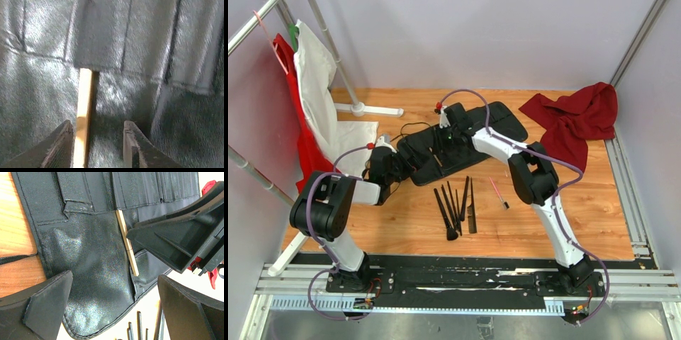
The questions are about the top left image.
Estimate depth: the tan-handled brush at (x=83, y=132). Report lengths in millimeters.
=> 153 mm
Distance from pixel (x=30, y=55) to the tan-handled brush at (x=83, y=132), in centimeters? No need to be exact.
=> 6 cm
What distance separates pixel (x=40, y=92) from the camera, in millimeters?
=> 168 mm
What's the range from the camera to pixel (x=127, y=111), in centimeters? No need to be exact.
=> 15 cm
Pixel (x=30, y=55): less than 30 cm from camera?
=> yes
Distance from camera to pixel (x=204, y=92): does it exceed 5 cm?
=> yes
